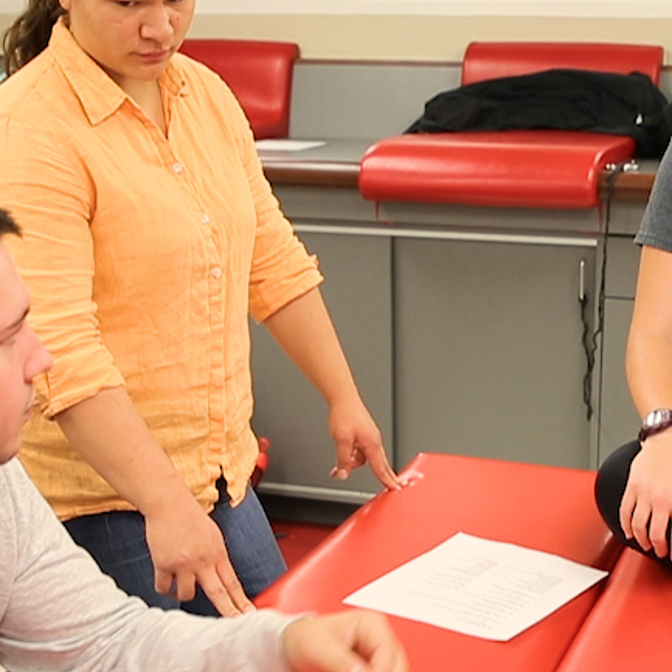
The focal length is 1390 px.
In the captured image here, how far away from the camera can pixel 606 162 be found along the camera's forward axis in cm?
305

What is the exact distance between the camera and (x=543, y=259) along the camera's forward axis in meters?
3.12

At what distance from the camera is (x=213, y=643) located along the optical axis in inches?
49.0

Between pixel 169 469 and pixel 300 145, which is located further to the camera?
pixel 300 145

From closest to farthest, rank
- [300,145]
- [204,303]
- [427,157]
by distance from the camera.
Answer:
1. [204,303]
2. [427,157]
3. [300,145]

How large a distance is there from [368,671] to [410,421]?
2155mm

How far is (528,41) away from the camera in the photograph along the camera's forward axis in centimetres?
386

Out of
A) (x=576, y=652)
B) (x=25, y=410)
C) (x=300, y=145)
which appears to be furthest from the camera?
(x=300, y=145)

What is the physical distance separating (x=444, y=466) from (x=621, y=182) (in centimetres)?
115

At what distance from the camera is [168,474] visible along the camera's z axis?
1.55 m

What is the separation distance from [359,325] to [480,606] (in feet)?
5.81

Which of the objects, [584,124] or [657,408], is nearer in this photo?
[657,408]

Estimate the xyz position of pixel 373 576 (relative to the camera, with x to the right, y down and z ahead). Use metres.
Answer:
(0.04, 0.28, 1.64)

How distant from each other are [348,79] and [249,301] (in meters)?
2.17

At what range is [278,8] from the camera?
4168 mm

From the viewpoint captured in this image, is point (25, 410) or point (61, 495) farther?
point (61, 495)

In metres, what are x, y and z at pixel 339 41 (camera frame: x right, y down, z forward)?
(0.01, -0.86, 4.10)

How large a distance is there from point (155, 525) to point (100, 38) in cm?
57

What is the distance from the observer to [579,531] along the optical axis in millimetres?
1813

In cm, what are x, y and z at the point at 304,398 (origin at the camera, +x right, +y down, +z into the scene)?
(-7, 15, 337)

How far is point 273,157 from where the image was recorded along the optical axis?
3.45 metres

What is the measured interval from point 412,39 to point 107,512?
2.55m

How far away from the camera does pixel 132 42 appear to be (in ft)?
5.39
